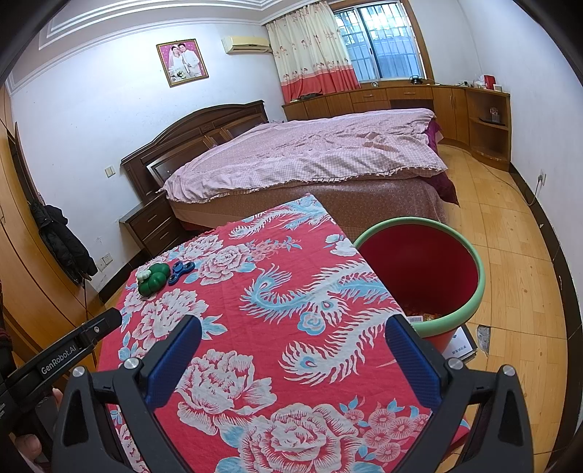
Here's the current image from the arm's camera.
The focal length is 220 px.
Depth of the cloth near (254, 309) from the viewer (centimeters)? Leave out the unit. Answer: 30.8
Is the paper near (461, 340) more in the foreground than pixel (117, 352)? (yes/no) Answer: No
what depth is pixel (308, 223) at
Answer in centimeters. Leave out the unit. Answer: 44.4
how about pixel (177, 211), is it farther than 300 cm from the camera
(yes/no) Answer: No
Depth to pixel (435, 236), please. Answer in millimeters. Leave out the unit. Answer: 363
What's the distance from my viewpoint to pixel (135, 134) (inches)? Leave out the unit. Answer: 60.1
